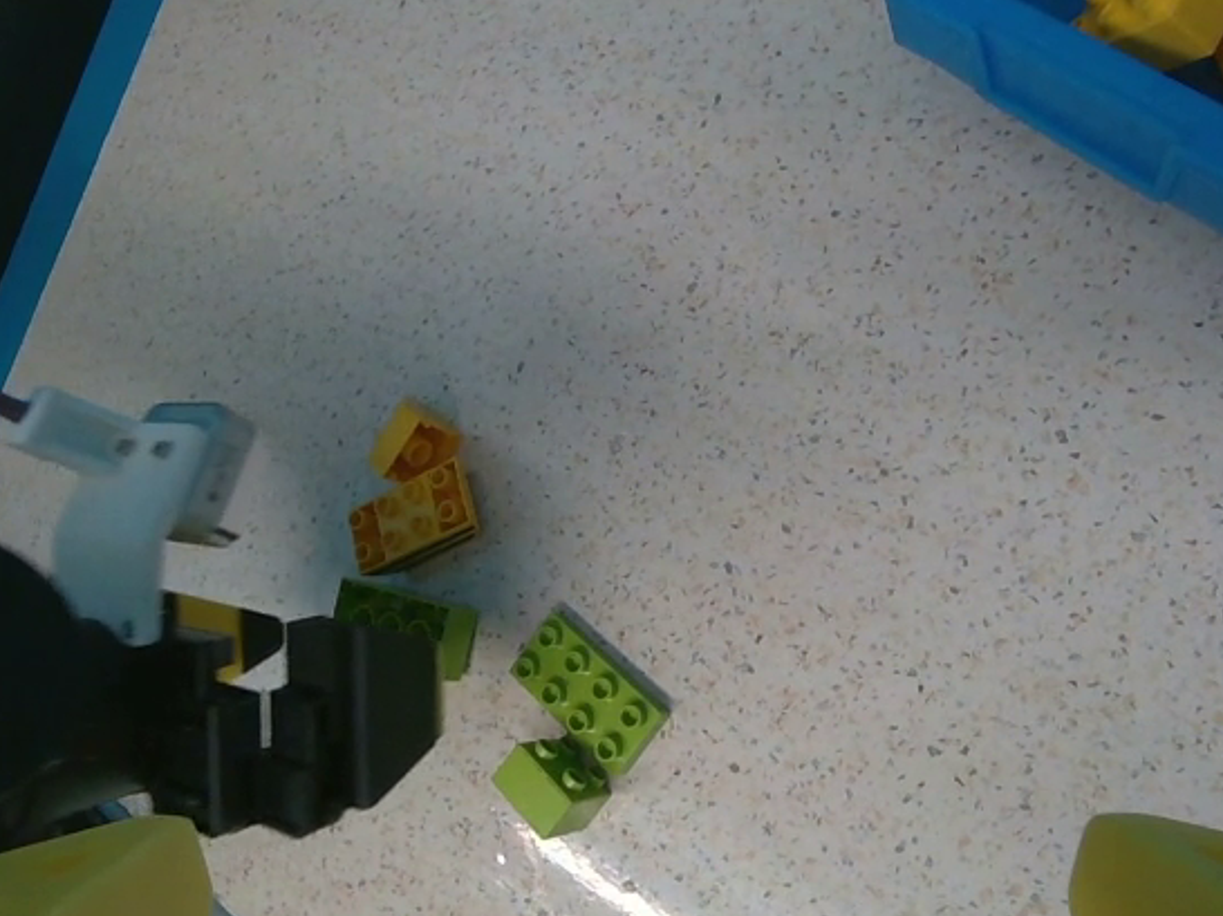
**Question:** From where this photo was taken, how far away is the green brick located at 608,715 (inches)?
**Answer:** around 13.3 in

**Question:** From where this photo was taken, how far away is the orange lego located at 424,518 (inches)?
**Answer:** around 14.8 in

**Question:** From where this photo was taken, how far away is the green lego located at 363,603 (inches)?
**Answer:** around 15.2 in

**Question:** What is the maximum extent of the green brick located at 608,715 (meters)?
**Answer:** around 0.064 m

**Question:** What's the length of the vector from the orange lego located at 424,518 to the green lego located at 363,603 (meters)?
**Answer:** around 0.048 m

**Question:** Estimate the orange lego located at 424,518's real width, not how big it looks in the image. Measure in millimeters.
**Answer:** around 33 mm

